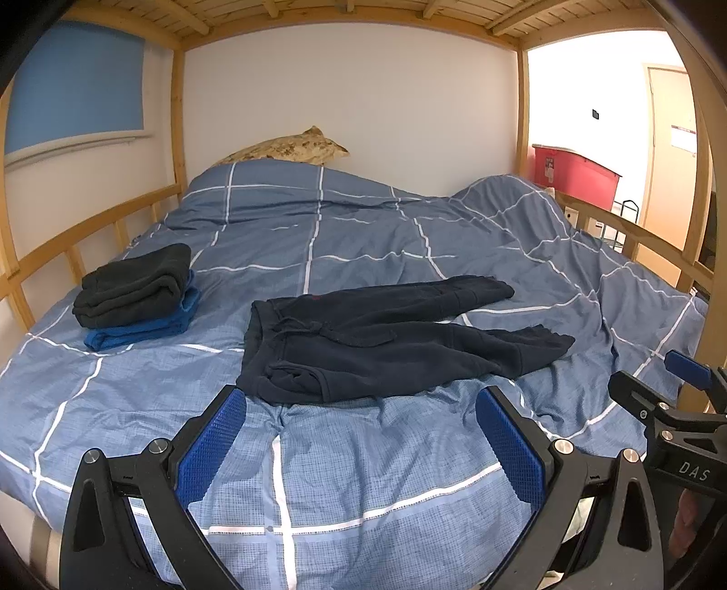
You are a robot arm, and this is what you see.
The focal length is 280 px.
1. Find the distance between the spot at x=272, y=346 and the camera. Give it in centimetres. Answer in JSON.
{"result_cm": 36.1}
2. What's the depth of the spot at x=570, y=409 in this frame? Give it in centimetres. Answer in JSON.
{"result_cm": 25.2}
3. Does the spot at x=466, y=498 lie beyond 35 cm of the camera? Answer in JSON.
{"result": false}
4. The spot at x=375, y=433 — depth? Give it in centimetres. Answer in JSON.
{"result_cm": 26.1}
5. Quick one: depth of the spot at x=383, y=444? Give it in centimetres. Answer in JSON.
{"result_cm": 24.3}
6. farther from camera: the spot at x=328, y=315 than the spot at x=303, y=243? Answer in JSON.
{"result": false}
